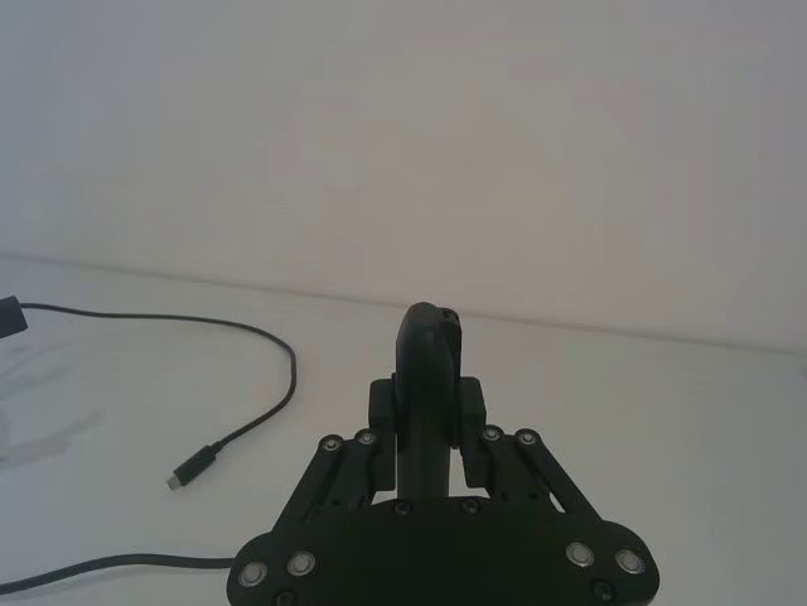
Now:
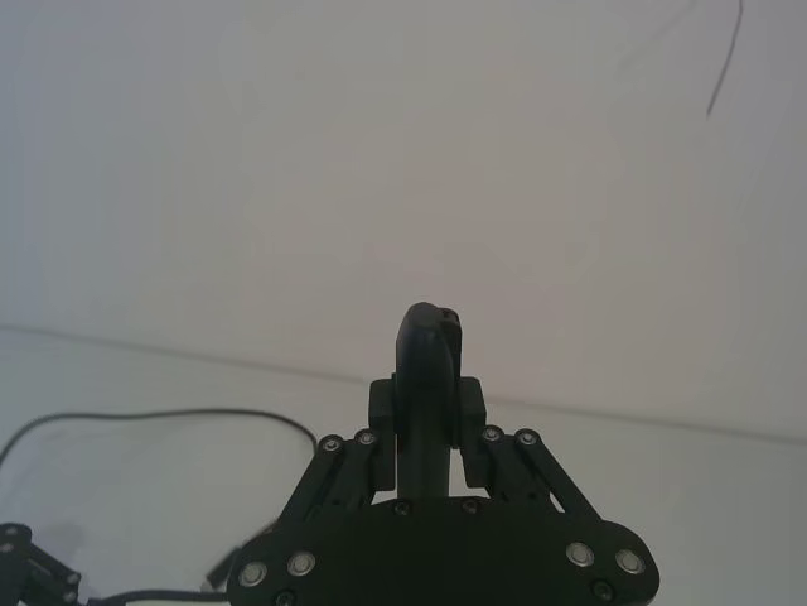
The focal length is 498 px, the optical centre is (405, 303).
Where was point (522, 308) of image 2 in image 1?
[513, 218]
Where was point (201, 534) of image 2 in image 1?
[178, 436]
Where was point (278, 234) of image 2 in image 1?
[255, 140]
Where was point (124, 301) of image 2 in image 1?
[94, 217]
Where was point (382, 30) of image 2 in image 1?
out of view
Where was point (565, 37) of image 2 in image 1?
out of view
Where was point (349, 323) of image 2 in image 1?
[333, 238]
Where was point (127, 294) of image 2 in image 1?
[98, 210]
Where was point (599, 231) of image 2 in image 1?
[597, 132]
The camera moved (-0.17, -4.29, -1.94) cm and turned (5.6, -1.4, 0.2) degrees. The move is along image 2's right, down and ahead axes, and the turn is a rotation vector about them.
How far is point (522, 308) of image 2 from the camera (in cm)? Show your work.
Same point in image 1: (513, 218)
Lens distortion: small
With the camera's turn undone = (513, 218) rotated by (-5.6, 1.4, -0.2) degrees = (524, 267)
Shift in y = 267 - 308 = -41 px
Pixels from centre = 267 - 303 = -36 px
Depth = (focal length * move down - pixels from centre * move ahead) / shift = (498 * (-4.29) - (-36) * (-1.94)) / (-41) = (-2136.42 - 69.84) / (-41) = -2206.26 / (-41) = 53.8 cm
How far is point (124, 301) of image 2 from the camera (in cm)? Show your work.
Same point in image 1: (94, 217)
Lens distortion: small
With the camera's turn undone = (94, 217) rotated by (-5.6, 1.4, -0.2) degrees = (114, 268)
Shift in y = 268 - 301 = -33 px
Pixels from centre = 268 - 303 = -35 px
Depth = (focal length * move down - pixels from centre * move ahead) / shift = (498 * (-4.29) - (-35) * (-1.94)) / (-33) = (-2136.42 - 67.9) / (-33) = -2204.32 / (-33) = 66.8 cm
